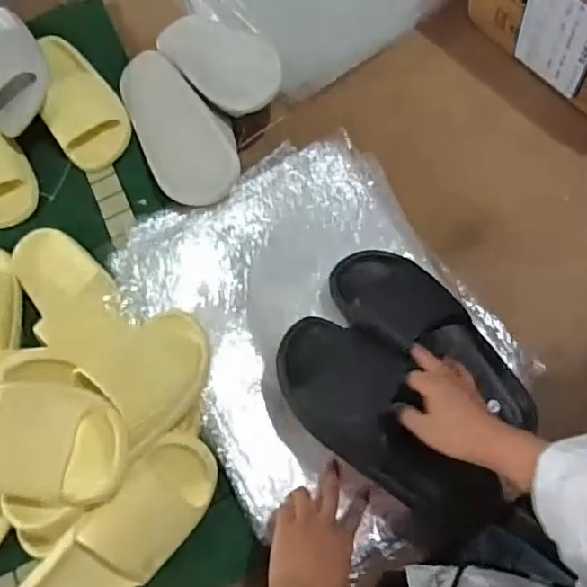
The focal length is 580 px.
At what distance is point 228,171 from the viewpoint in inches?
27.40

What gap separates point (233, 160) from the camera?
0.696 metres

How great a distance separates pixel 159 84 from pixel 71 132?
13.6cm

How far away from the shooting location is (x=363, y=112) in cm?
76.9

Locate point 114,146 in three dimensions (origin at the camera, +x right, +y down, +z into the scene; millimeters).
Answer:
(-239, -204, 809)

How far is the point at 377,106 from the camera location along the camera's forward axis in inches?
30.05

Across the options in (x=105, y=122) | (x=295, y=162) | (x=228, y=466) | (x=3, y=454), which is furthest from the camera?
(x=105, y=122)

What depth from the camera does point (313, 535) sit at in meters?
0.549

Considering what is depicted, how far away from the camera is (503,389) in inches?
23.98

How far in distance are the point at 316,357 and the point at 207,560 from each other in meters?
0.274

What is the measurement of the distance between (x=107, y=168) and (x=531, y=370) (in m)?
0.611

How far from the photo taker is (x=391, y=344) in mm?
600

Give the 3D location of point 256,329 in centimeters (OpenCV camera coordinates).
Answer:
(-4.0, 4.0, 68.9)

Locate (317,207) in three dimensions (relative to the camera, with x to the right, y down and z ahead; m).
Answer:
(0.032, -0.108, 0.706)

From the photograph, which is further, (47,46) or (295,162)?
(47,46)

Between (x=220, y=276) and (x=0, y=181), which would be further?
(x=0, y=181)

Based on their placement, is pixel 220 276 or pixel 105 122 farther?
pixel 105 122

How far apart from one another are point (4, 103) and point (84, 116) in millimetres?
100

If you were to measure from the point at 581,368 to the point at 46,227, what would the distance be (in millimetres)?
695

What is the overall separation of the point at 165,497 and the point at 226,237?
11.59 inches

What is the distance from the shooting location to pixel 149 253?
2.339ft

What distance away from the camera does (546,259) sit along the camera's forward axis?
2.215 ft

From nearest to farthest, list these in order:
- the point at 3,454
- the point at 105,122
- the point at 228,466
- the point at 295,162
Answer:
the point at 3,454, the point at 228,466, the point at 295,162, the point at 105,122
